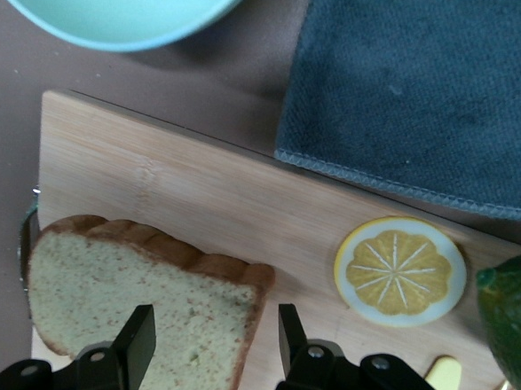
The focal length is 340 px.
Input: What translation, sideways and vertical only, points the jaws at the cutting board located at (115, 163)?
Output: left 5.7 centimetres and up 7.3 centimetres
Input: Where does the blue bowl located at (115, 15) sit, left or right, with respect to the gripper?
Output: left
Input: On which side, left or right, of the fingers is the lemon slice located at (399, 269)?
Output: right
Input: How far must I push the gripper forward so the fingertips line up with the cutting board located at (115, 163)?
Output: 3.4 centimetres
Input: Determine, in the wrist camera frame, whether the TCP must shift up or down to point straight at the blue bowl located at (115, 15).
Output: up
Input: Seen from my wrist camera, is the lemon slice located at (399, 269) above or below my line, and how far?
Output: up 2.3 centimetres
